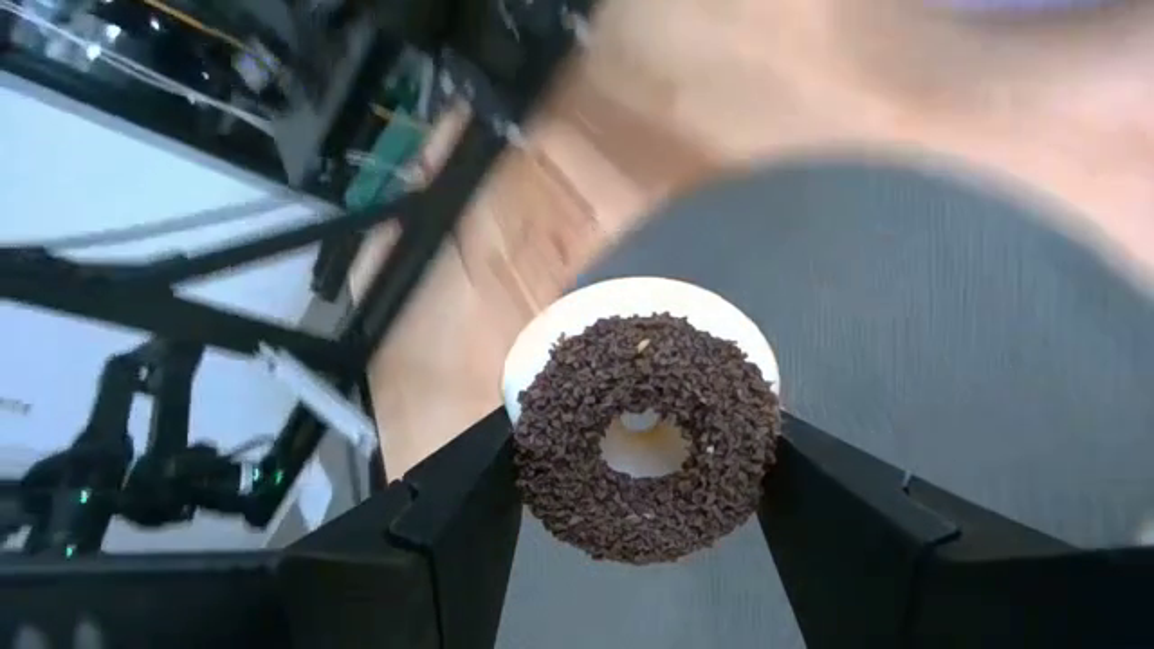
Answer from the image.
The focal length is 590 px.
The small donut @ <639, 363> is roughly 1.6 in across.
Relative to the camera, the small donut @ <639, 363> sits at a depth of 3.4 in.
